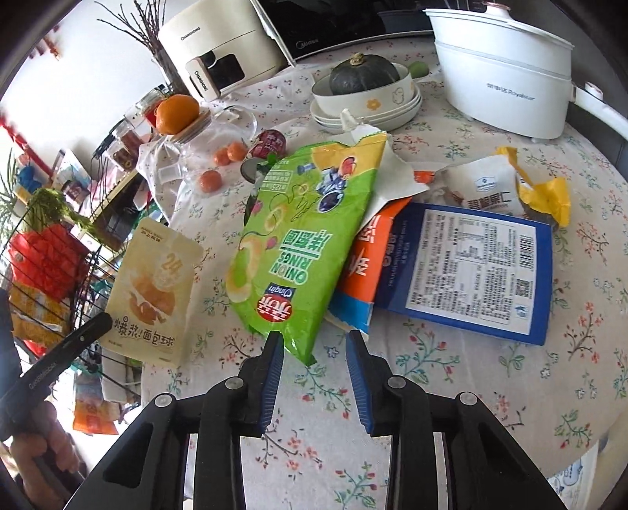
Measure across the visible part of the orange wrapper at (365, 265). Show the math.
True span ≈ 8.1 cm
Endpoints: (347, 322), (386, 206)
Span in the image = √((386 - 347)² + (322 - 206)²) = 122 px
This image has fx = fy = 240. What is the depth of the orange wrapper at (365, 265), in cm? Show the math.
Depth = focal length · true span / span in the image = 240 · 8.1 / 122 = 15.9 cm
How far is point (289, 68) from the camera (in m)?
0.365
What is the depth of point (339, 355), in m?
0.178
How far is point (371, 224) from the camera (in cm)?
15.0
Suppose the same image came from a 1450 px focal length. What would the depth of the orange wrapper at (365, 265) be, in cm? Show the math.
Depth = focal length · true span / span in the image = 1450 · 8.1 / 122 = 96.3 cm
